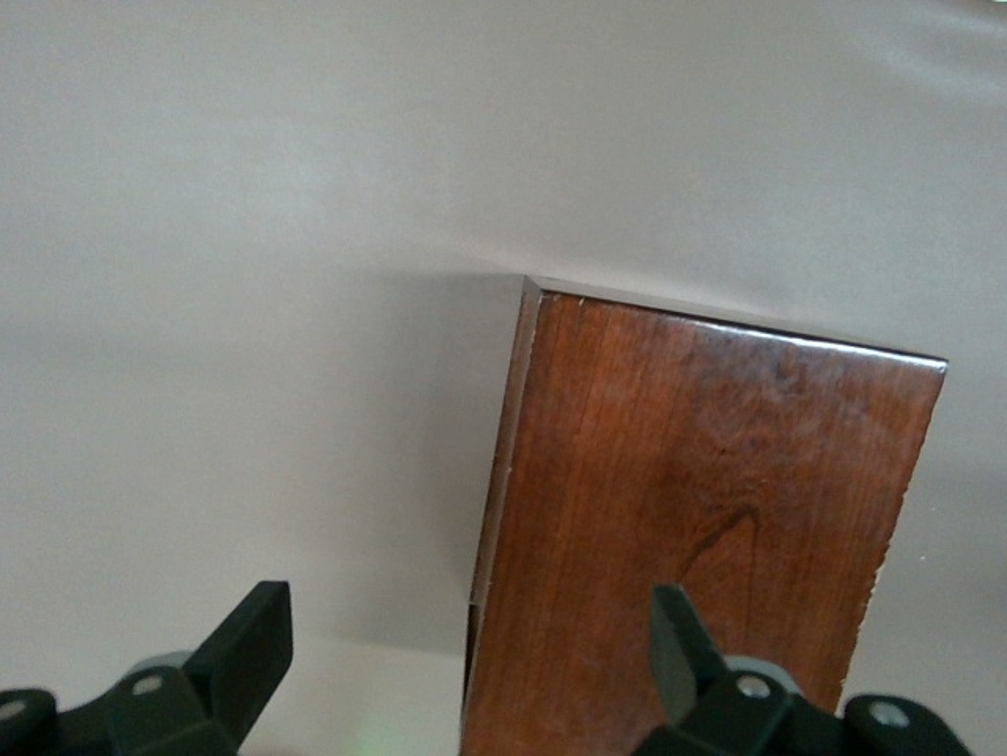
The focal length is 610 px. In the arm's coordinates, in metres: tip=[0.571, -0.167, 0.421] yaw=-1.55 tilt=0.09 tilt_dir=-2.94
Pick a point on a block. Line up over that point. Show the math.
Block: at (726, 457)
Spot straight below the gripper: (489, 370)
Offset right in the picture ≈ 0.151 m
Offset up in the picture ≈ -0.025 m
Picture right, in the arm's axes = (cos(yaw), sin(yaw)) = (cos(-1.55), sin(-1.55)) = (0.021, -1.000)
Picture up, in the arm's axes = (-sin(yaw), cos(yaw)) = (1.000, 0.021)
Move = offset right · picture right + offset up · picture up = 0.151 · (0.021, -1.000) + (-0.025) · (1.000, 0.021) = (-0.022, -0.152) m
Goal = tip + move = (0.571, -0.167) + (-0.022, -0.152) = (0.549, -0.319) m
Length of the move = √((-0.022)² + (-0.152)²) = 0.154 m
Already lined up (within 0.02 m)? 0.154 ≥ 0.02, so no
